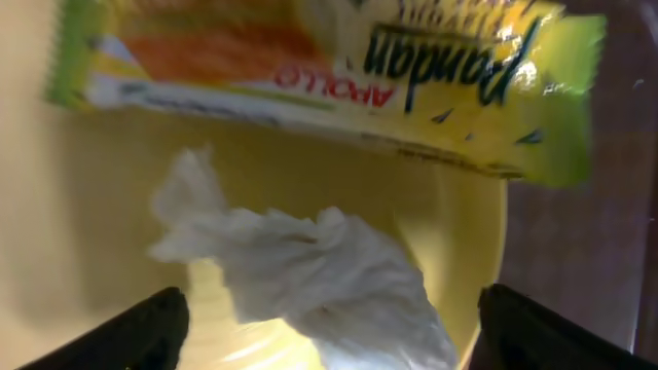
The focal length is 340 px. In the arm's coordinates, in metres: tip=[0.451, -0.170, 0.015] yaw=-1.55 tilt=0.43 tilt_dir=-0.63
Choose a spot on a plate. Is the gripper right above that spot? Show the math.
Plate: at (93, 206)
Going straight down, the gripper lands at: (328, 303)
Offset right in the image ≈ -0.064 m
Offset up in the image ≈ 0.027 m
Image right, in the arm's axes = (cos(yaw), sin(yaw)) = (cos(-1.55), sin(-1.55)) = (0.021, -1.000)
Image up, in the arm's axes = (-sin(yaw), cos(yaw)) = (1.000, 0.021)
Move = offset right × image right + offset up × image up = -0.064 × (0.021, -1.000) + 0.027 × (1.000, 0.021) = (0.026, 0.065) m
Target = tip + move = (0.451, -0.170) + (0.026, 0.065) = (0.477, -0.105) m
Distance to move = √(0.026² + 0.065²) = 0.070 m
Lined up (within 0.02 m)? 0.070 ≥ 0.02, so no
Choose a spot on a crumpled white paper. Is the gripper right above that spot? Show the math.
Crumpled white paper: at (307, 269)
Going straight down, the gripper lands at: (328, 303)
Offset right in the image ≈ -0.008 m
Offset up in the image ≈ 0.014 m
Image right, in the arm's axes = (cos(yaw), sin(yaw)) = (cos(-1.55), sin(-1.55)) = (0.021, -1.000)
Image up, in the arm's axes = (-sin(yaw), cos(yaw)) = (1.000, 0.021)
Move = offset right × image right + offset up × image up = -0.008 × (0.021, -1.000) + 0.014 × (1.000, 0.021) = (0.014, 0.008) m
Target = tip + move = (0.451, -0.170) + (0.014, 0.008) = (0.465, -0.162) m
Distance to move = √(0.014² + 0.008²) = 0.016 m
Lined up (within 0.02 m)? 0.016 < 0.02, so yes
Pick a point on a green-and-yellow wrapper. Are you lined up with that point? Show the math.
Green-and-yellow wrapper: at (329, 71)
Going straight down, the gripper lands at: (328, 303)
Offset right in the image ≈ 0.000 m
Offset up in the image ≈ 0.065 m
Image right, in the arm's axes = (cos(yaw), sin(yaw)) = (cos(-1.55), sin(-1.55)) = (0.021, -1.000)
Image up, in the arm's axes = (-sin(yaw), cos(yaw)) = (1.000, 0.021)
Move = offset right × image right + offset up × image up = 0.000 × (0.021, -1.000) + 0.065 × (1.000, 0.021) = (0.065, 0.001) m
Target = tip + move = (0.451, -0.170) + (0.065, 0.001) = (0.516, -0.169) m
Distance to move = √(0.065² + 0.001²) = 0.065 m
Lined up (within 0.02 m)? 0.065 ≥ 0.02, so no
